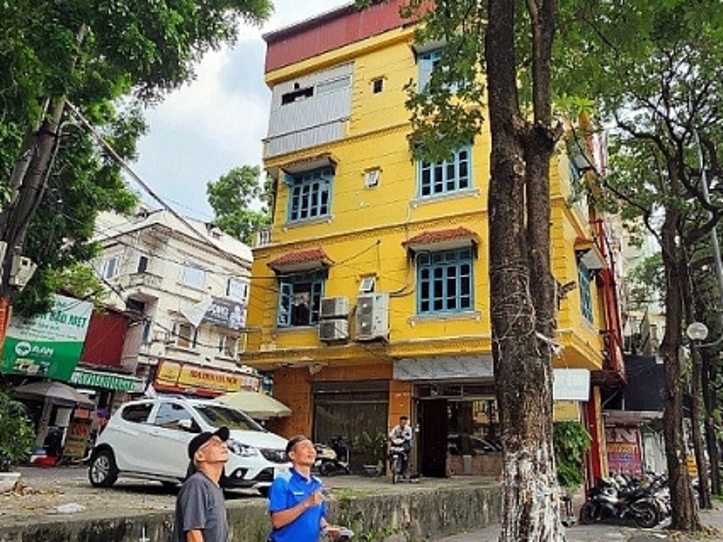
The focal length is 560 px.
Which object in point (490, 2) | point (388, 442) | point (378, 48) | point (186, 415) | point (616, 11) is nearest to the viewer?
point (490, 2)

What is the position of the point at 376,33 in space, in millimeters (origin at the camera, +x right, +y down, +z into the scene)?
(650, -7882, 18982)

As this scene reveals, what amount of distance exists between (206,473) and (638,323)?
30498 millimetres

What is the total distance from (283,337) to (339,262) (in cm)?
284

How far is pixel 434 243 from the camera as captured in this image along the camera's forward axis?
15167mm

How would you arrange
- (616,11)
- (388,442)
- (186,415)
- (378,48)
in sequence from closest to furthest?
(616,11), (186,415), (388,442), (378,48)

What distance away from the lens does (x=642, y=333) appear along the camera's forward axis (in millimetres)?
24620

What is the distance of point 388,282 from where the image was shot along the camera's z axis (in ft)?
52.2

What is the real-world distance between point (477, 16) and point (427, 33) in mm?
741

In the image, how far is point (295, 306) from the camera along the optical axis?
1752cm

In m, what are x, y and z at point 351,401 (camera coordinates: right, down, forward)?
(-0.20, 3.96, 16.76)

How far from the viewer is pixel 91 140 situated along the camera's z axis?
14.3 m

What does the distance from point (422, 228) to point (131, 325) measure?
496 inches

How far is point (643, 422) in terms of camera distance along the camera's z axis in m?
20.7

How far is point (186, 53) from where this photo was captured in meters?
10.3

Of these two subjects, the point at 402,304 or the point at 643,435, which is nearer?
the point at 402,304

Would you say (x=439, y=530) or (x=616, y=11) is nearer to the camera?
(x=616, y=11)

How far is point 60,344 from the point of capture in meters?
18.1

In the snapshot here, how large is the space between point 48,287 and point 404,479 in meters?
10.9

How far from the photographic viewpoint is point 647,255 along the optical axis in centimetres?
2948

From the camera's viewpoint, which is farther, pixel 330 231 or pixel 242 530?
pixel 330 231

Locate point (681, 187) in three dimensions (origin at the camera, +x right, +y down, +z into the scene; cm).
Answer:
(826, -212, 1365)

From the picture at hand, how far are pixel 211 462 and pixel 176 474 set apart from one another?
6679 millimetres
